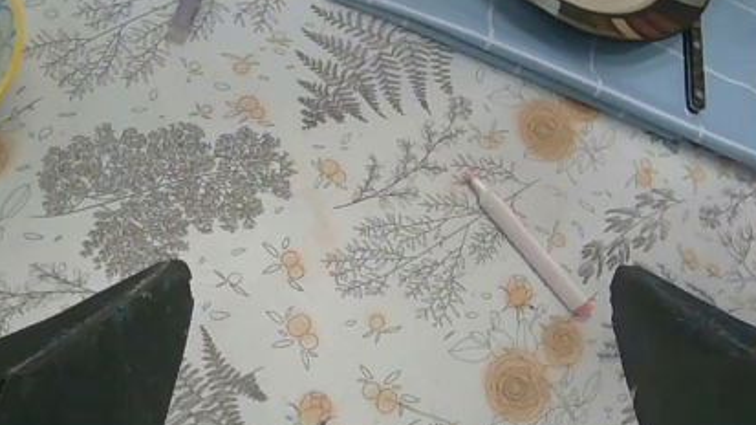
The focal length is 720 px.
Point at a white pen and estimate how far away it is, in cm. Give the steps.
Pixel: (553, 275)
Opposite edges: (464, 175), (589, 314)
Apparent size = sqrt((589 - 464)**2 + (314 - 175)**2) = 187 px
Real size ~ 11.2 cm
Depth = focal length * real size / apparent size = 720 * 11.2 / 187 = 43.1 cm
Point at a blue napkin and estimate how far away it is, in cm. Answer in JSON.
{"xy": [454, 0], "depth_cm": 49.0}
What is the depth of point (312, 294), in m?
0.39
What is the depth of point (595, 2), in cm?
52.3
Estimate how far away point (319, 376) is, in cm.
37.1
